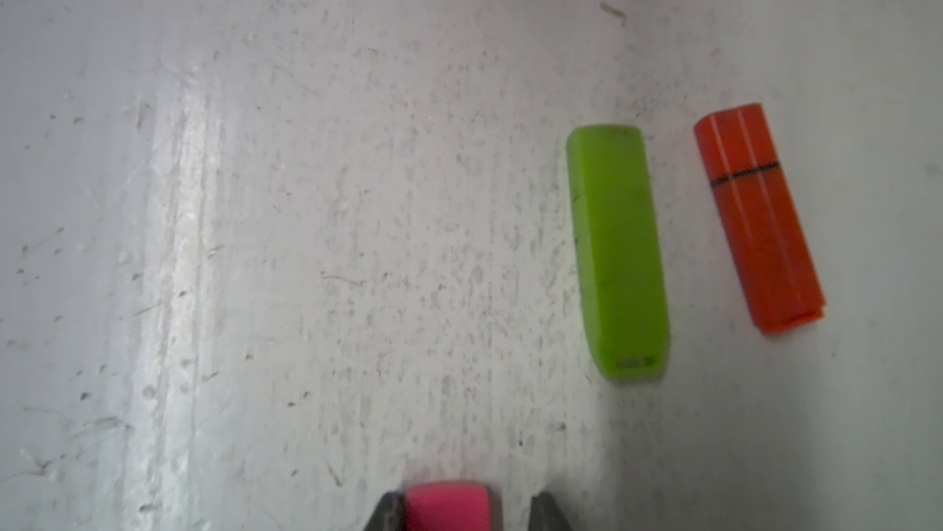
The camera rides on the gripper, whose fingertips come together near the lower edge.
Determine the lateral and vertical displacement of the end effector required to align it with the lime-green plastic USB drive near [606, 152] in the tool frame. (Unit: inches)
Move the gripper 1.3 in right and 2.5 in up.
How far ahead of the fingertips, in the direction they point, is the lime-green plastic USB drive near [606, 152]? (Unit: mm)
Estimated 45 mm.
